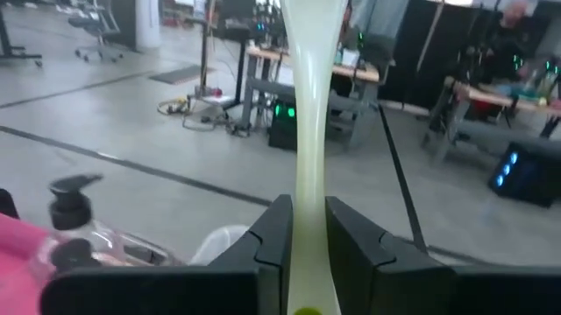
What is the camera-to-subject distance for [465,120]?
2788 mm

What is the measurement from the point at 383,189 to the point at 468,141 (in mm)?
1336

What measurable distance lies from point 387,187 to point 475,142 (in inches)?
52.11

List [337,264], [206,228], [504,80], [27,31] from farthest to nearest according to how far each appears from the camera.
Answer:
[27,31] > [504,80] > [206,228] > [337,264]

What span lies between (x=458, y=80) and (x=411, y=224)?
1902 millimetres

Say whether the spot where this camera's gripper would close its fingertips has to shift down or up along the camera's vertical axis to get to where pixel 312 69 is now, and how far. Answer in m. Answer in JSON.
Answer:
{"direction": "up", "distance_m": 0.049}

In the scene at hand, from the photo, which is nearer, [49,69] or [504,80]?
[504,80]

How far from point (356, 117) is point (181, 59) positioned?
385.5cm

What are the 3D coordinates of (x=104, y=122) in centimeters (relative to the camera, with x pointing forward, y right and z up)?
(276.8, -171.4, 36.4)

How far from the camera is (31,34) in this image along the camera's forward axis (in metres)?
4.873

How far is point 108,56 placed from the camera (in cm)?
481.7

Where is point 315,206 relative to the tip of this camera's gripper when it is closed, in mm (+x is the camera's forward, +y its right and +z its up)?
(-17, 1, 3)

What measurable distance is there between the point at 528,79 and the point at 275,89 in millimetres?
2535

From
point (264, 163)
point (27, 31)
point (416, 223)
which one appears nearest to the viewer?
point (416, 223)

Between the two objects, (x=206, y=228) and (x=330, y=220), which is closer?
(x=330, y=220)

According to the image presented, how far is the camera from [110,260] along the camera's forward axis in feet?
0.928

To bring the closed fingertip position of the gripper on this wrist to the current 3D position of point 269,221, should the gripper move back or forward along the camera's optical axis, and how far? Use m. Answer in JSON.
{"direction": "back", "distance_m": 0.028}

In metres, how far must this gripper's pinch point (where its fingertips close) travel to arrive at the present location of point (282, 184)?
2.211

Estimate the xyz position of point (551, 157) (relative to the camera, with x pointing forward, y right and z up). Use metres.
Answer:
(2.479, 2.391, 0.019)

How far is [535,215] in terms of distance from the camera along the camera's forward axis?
249.6cm

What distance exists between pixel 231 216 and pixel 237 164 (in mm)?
679

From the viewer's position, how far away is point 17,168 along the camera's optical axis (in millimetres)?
1948

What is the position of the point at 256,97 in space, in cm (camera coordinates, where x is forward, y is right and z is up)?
(310.3, -25.5, 67.1)

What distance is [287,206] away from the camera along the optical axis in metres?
0.095

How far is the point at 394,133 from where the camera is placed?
3.825 m

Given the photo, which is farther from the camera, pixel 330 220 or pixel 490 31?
pixel 490 31

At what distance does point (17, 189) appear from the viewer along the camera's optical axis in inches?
69.58
